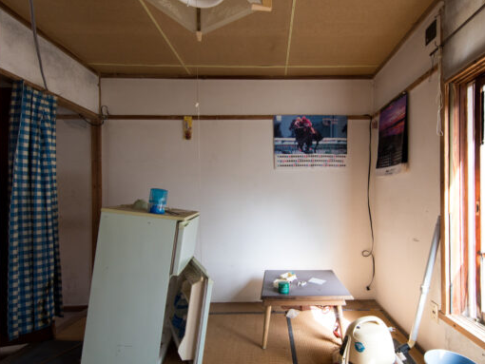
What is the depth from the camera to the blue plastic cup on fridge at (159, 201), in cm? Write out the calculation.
Opposite edges: (158, 187), (158, 214)
True size parallel to the image plane ≈ 18.6 cm
Size in the image = 214 - 187 = 27 px
Focal length ≈ 290 px
Distance = focal length * true size / size in the image = 290 * 18.6 / 27 = 199.8 cm
